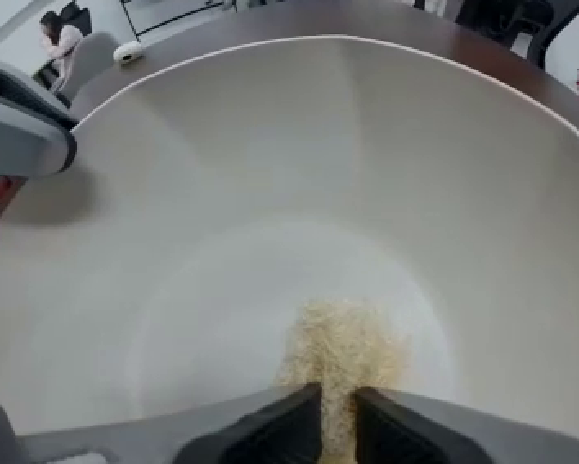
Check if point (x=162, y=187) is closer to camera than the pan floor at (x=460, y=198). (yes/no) No.
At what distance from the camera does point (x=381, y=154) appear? The camera is 13.7 cm from point (x=381, y=154).
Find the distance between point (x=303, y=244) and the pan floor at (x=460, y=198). ~9.4 cm
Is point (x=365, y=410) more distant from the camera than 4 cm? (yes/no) Yes.
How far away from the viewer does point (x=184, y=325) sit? It's about 14.0 cm away.
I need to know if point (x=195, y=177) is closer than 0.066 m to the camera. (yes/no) No.
